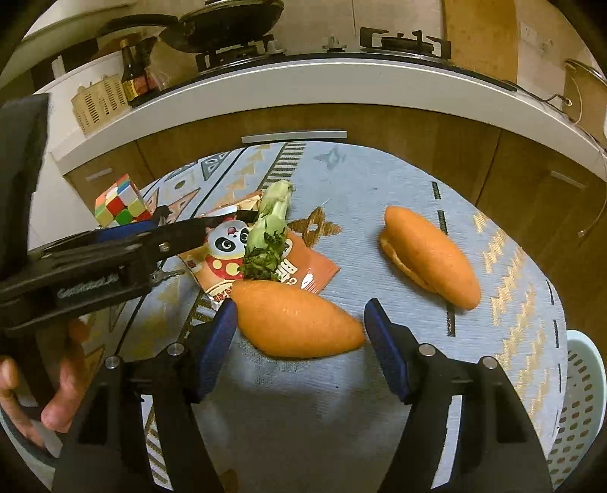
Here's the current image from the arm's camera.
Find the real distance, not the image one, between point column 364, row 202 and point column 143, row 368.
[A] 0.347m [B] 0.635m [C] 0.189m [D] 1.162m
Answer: [C] 0.189m
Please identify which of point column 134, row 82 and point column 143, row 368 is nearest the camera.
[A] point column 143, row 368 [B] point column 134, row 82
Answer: [A] point column 143, row 368
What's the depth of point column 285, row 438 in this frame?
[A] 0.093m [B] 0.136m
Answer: [A] 0.093m
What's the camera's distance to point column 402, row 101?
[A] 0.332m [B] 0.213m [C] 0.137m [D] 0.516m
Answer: [B] 0.213m
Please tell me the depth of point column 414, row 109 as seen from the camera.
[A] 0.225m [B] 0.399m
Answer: [A] 0.225m
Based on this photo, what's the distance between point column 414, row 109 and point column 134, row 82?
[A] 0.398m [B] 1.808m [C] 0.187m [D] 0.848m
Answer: [D] 0.848m
